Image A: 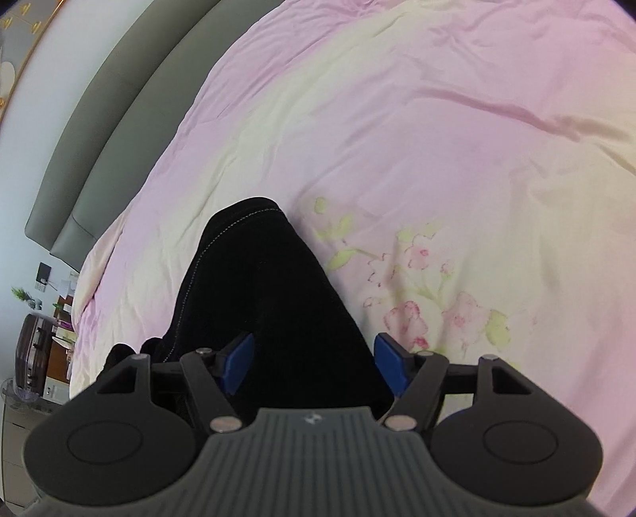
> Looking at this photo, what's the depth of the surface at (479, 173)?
0.191 meters
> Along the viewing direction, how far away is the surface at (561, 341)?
0.119 meters
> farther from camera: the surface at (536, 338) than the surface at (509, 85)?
no
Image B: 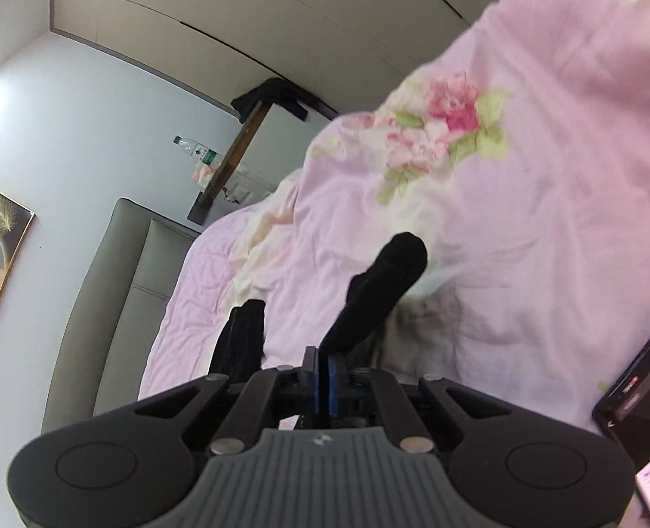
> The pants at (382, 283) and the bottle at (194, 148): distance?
1.353 meters
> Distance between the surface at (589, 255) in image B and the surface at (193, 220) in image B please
1.627 meters
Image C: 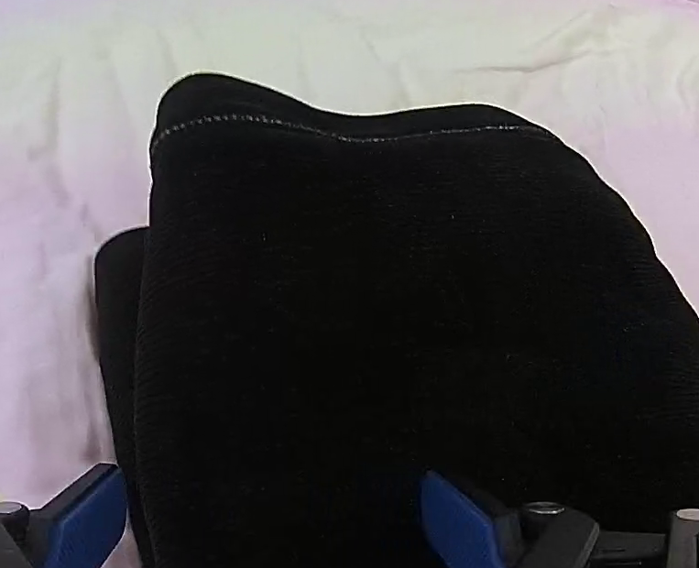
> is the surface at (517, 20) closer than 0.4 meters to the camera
no
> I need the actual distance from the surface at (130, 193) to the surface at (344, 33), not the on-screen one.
0.245 meters
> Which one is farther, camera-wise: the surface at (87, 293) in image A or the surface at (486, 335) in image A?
the surface at (87, 293) in image A
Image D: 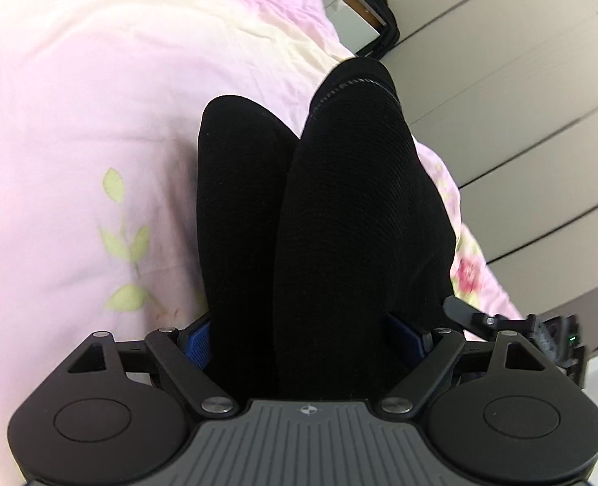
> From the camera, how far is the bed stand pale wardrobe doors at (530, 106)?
1.226 meters
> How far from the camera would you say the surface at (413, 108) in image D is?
1.724 meters
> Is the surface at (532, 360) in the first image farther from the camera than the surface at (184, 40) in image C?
no
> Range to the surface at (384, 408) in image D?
0.059 meters
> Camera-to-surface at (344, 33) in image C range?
0.519 meters
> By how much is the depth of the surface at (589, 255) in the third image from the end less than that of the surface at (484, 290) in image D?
0.345 meters
